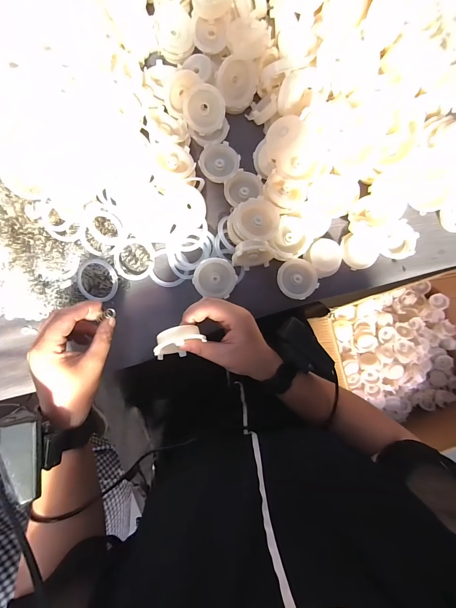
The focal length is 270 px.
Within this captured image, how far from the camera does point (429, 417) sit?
1.024 meters

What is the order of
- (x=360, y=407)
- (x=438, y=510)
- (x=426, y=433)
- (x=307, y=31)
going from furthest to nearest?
(x=426, y=433) → (x=307, y=31) → (x=360, y=407) → (x=438, y=510)

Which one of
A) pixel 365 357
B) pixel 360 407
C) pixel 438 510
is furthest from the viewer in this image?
pixel 365 357

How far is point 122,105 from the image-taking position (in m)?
0.351

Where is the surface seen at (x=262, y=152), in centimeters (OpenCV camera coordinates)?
(4.6, -20.2, 36.2)

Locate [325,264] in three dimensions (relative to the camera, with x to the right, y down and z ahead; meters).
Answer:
(0.133, -0.053, 0.368)

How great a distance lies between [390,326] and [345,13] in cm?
73.5

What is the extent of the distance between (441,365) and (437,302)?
21.4 cm

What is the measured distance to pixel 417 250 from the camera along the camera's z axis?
388 mm

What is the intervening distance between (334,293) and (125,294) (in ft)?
0.945

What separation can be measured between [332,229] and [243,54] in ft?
0.832

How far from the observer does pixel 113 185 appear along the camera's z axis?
35.9cm

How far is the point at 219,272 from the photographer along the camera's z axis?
1.165 ft

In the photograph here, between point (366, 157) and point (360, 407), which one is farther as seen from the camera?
point (366, 157)

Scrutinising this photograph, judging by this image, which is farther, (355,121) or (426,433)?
(426,433)

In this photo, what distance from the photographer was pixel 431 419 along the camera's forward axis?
1.019m

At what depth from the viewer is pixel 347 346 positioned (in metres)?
0.813

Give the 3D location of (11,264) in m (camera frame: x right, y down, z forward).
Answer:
(-0.274, -0.050, 0.344)

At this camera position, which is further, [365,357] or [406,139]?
[365,357]

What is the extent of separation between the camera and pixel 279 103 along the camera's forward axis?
1.155 ft

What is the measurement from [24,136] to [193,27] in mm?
273

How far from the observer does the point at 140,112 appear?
35.4cm

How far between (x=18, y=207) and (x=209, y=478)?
1.318 ft
